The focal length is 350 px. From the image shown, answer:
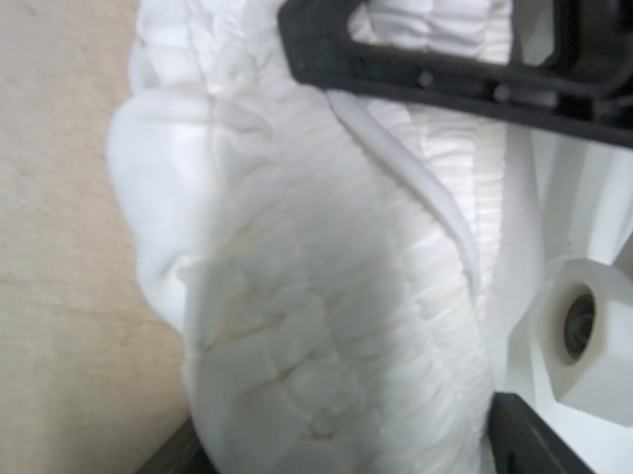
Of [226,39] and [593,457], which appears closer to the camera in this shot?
[226,39]

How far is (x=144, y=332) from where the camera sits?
0.095 meters

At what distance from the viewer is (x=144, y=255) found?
0.084m

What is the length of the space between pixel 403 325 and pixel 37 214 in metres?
0.080

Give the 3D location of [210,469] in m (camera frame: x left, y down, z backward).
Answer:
(0.024, 0.050, -0.088)

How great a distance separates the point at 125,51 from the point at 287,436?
85 millimetres

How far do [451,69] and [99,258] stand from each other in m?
0.085

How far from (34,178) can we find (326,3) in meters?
0.069

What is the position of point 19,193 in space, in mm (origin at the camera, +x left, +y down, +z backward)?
(60, -9, -80)

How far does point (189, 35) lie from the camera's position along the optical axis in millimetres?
77

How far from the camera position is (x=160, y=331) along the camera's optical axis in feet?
0.316

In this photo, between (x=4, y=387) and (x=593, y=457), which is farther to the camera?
(x=593, y=457)

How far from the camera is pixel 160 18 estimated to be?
7.8 centimetres

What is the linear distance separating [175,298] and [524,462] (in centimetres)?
8.7

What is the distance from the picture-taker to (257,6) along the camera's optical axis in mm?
75

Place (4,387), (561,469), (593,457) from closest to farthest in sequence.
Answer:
(561,469)
(4,387)
(593,457)

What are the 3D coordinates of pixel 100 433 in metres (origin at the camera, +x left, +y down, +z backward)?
(0.051, 0.044, -0.096)

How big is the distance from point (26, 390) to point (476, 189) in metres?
0.108

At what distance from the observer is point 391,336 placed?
0.241ft

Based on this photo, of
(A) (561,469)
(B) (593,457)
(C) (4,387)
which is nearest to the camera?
(A) (561,469)

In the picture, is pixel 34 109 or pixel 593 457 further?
pixel 593 457

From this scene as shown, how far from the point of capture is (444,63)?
59 millimetres

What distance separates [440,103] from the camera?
0.205 ft
